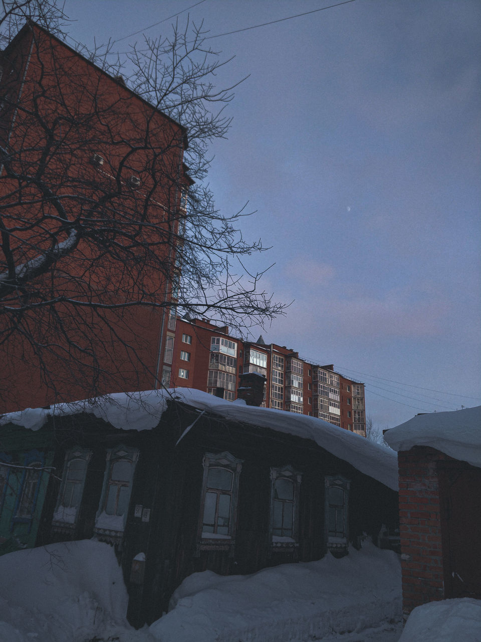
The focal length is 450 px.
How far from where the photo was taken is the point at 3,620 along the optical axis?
22.7ft

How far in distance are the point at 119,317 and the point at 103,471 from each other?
230 inches

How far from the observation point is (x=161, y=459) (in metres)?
9.04

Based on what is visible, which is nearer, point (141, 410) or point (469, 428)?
point (469, 428)

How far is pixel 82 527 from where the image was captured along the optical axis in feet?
34.1

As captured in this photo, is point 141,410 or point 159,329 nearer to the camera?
point 141,410

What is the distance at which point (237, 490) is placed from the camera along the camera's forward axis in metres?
10.1

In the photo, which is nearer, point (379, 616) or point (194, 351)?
point (379, 616)

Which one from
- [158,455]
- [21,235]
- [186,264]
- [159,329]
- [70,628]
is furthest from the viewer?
[159,329]

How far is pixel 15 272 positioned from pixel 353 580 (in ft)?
33.7

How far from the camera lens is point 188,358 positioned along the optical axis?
5672cm

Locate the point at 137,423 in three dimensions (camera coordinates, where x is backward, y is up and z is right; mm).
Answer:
(-8672, -1995, -2005)

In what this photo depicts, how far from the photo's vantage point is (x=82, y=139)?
195 inches

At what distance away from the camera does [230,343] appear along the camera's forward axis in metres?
62.0

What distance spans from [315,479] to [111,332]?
24.9 ft

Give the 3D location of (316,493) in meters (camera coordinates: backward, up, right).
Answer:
(-11.91, -4.60, 2.04)

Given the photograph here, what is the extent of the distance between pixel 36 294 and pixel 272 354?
6591 cm

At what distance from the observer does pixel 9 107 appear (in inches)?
192

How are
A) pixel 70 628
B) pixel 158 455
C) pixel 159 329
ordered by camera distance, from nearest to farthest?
pixel 70 628
pixel 158 455
pixel 159 329

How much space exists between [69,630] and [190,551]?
2.52 m

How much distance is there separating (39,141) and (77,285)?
1.76 meters

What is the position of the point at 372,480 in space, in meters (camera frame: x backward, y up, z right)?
(-13.92, -4.97, 4.13)

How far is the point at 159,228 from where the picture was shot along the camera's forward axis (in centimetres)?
519
